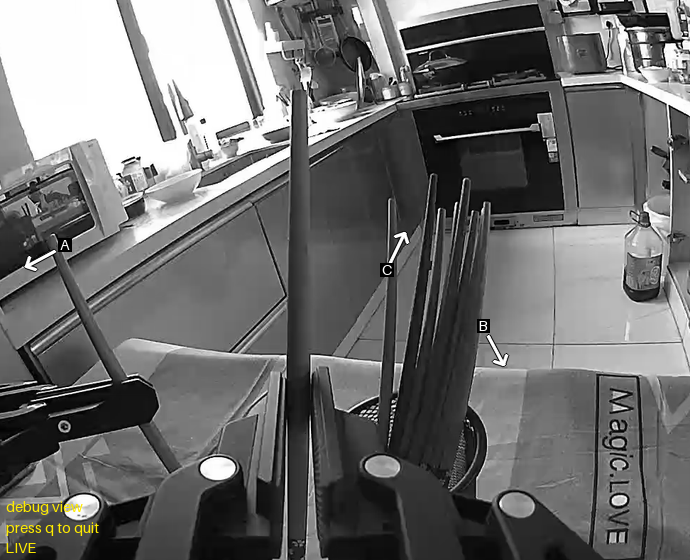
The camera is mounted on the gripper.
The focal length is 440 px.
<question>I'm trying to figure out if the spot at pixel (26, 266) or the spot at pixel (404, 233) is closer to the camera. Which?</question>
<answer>spot at pixel (26, 266)</answer>
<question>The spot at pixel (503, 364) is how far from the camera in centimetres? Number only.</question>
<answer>140.4</answer>
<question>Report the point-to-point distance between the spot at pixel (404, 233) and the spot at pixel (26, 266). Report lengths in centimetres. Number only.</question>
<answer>180.6</answer>
